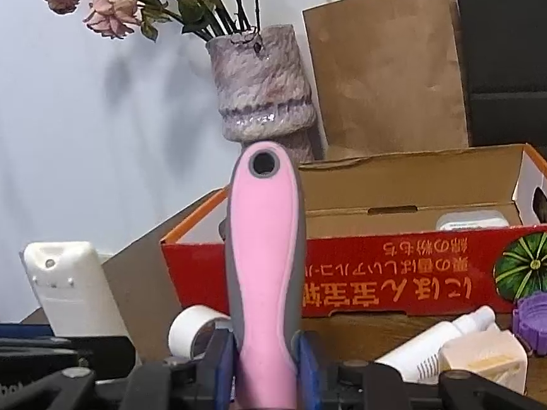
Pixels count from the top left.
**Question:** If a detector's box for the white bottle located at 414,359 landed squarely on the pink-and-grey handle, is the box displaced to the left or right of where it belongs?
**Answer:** left

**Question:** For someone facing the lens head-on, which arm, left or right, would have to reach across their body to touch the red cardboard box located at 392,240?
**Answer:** right

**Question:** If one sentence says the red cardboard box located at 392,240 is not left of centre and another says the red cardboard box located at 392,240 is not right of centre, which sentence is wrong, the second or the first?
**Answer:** the second

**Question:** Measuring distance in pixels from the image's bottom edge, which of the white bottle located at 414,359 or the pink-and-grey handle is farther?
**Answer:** the pink-and-grey handle

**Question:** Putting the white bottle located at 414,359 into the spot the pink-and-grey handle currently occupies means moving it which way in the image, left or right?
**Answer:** left

